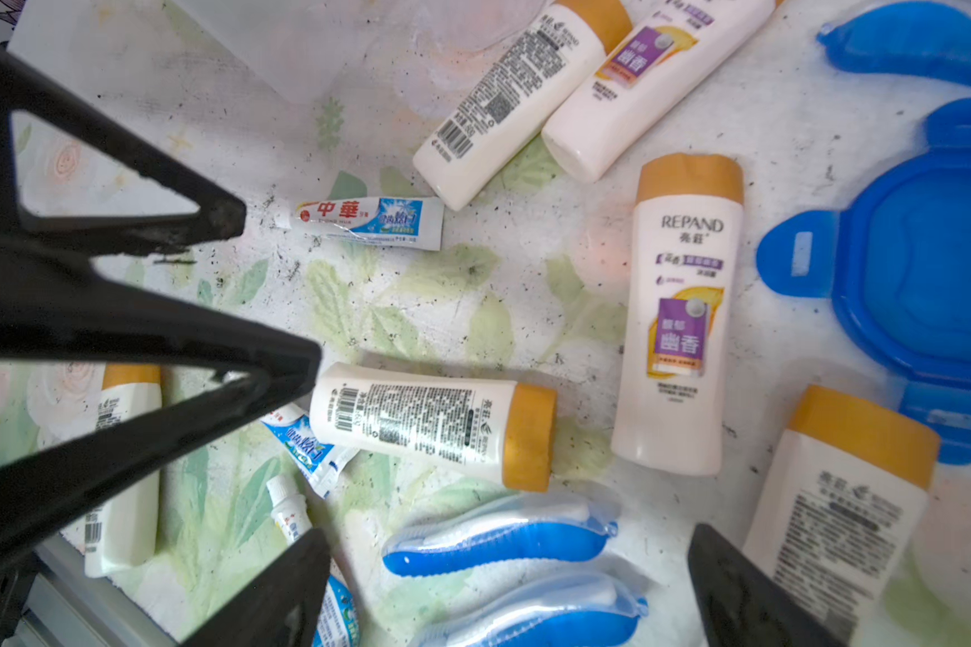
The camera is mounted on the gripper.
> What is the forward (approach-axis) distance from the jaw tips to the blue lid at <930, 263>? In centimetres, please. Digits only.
7.1
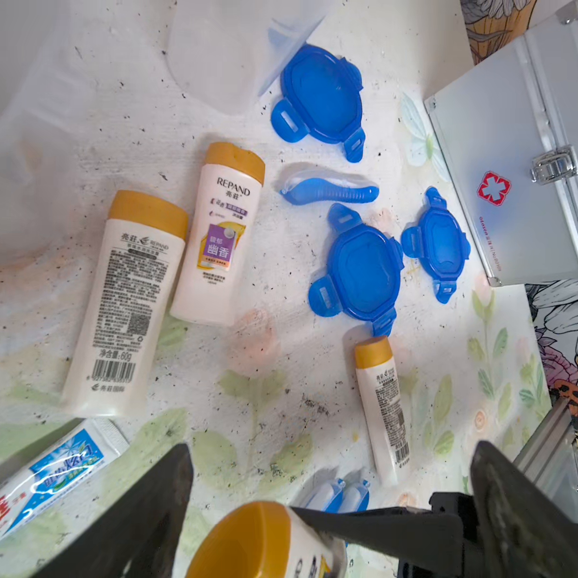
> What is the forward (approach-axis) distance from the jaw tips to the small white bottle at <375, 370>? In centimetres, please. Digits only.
16.1
